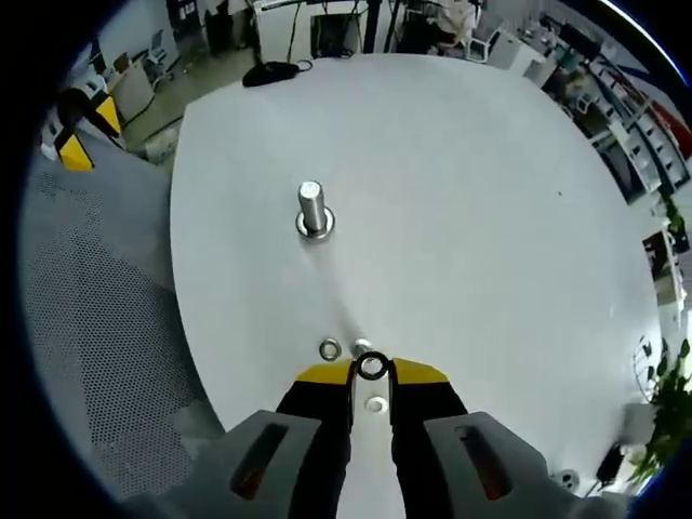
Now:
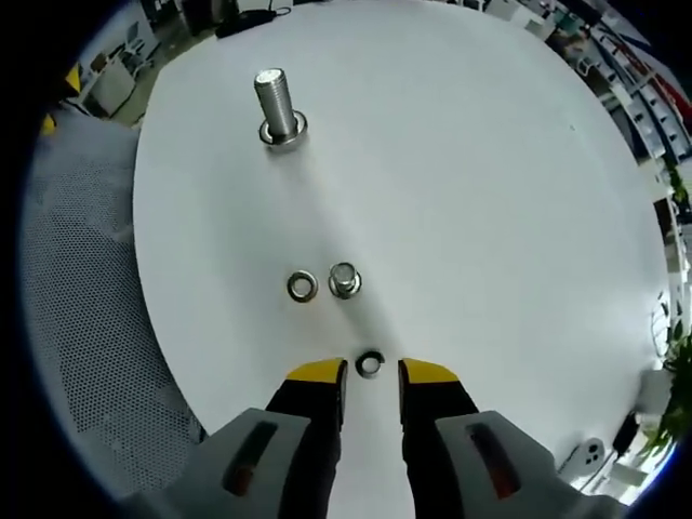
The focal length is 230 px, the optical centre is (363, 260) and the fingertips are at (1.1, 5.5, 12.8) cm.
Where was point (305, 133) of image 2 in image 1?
[333, 227]
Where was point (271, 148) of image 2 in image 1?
[305, 238]
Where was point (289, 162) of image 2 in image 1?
[319, 253]
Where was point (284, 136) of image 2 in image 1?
[317, 231]
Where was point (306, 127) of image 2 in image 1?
[334, 221]
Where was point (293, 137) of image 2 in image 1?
[324, 233]
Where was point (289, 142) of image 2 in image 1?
[321, 237]
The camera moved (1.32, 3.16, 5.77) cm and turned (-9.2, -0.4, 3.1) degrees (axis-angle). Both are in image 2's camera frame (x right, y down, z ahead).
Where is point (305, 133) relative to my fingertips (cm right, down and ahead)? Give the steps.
In image 1: (333, 227)
Lens distortion: too large to triangulate
Depth by eye ≈ 14.6 cm
Right of the camera ≈ -4.3 cm
Down from the camera ≈ -9.3 cm
From the fingertips = (right, down, depth) − fingertips = (-4.3, -9.3, 14.6) − (1.1, 5.5, 12.8) = (-5.4, -14.8, 1.8) cm
Between the fingers? no
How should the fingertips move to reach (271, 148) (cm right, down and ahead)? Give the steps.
In image 1: (305, 238)
Lens distortion: too large to triangulate
Depth by eye ≈ 14.9 cm
Right of the camera ≈ -6.9 cm
Down from the camera ≈ -8.5 cm
From the fingertips = (right, down, depth) − fingertips = (-6.9, -8.5, 14.9) − (1.1, 5.5, 12.8) = (-8.0, -14.0, 2.1) cm
Between the fingers? no
